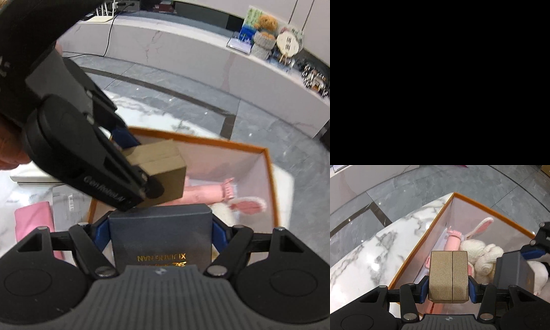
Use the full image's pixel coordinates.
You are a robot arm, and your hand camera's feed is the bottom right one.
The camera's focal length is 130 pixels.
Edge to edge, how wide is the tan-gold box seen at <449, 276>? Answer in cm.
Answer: 3.8 cm.
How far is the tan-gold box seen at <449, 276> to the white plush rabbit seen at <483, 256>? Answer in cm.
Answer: 12.0 cm.
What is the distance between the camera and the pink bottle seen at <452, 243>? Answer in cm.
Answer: 24.5 cm.
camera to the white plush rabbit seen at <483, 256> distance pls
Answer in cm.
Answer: 22.7 cm.
